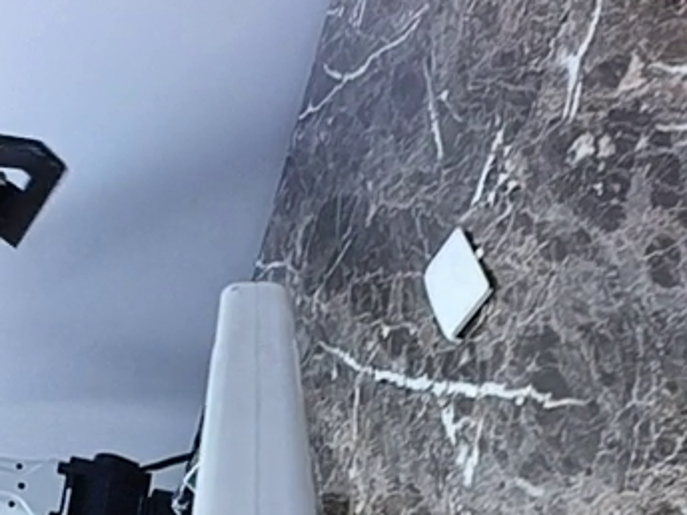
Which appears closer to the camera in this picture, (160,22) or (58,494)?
(58,494)

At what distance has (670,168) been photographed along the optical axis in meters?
0.210

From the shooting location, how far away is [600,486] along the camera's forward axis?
0.662 ft

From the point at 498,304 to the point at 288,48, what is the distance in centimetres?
53.2

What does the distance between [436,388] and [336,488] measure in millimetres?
113

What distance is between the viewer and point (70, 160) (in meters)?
0.691

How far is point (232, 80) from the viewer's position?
2.385 feet

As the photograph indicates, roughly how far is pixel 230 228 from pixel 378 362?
0.402m

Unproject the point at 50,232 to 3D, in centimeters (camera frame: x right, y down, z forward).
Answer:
(-31.5, -3.0, 69.5)

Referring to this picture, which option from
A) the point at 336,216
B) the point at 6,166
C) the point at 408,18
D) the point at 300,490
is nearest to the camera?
the point at 300,490

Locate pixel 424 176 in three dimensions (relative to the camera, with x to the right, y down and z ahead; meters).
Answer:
(0.046, -0.046, 0.387)

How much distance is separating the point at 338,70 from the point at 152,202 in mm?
255

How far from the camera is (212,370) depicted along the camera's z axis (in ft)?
0.389

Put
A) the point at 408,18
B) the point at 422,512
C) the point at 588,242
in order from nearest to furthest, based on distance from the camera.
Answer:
the point at 588,242 < the point at 422,512 < the point at 408,18

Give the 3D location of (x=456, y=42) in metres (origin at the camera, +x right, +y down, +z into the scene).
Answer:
(0.068, -0.126, 0.388)

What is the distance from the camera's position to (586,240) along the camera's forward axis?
0.798 feet

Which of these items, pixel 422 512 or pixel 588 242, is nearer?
pixel 588 242

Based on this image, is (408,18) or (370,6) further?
(370,6)

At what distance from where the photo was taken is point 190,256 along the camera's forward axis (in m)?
0.742

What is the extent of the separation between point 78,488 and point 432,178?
390mm

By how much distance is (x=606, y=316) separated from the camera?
224 millimetres

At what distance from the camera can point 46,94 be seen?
0.673m

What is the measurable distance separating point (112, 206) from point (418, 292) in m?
0.460
